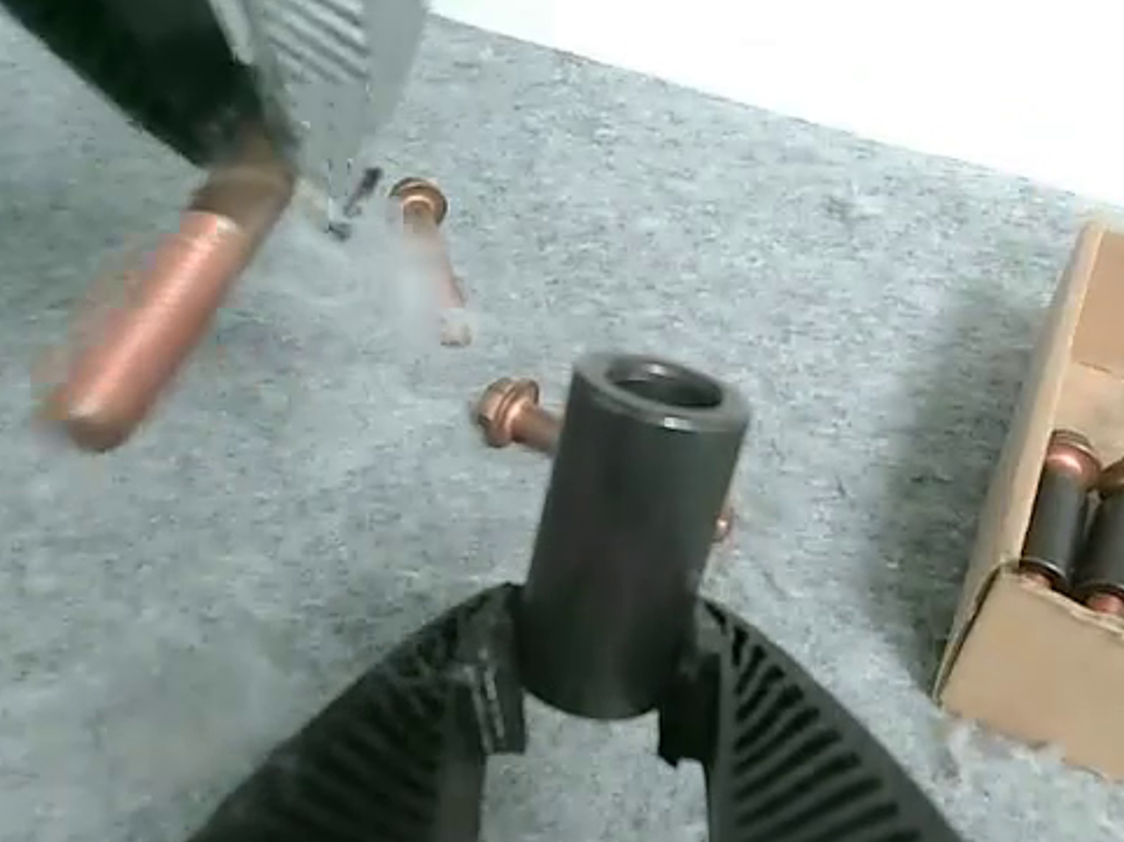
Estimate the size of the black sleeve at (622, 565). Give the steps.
Actual size ≈ 4.0 cm
Edges: (589, 716), (669, 359)
Size in the image = sqrt((669 - 589)^2 + (716 - 359)^2) = 366 px
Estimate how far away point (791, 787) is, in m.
0.094
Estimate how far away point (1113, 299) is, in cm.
32.4
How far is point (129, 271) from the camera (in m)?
0.322
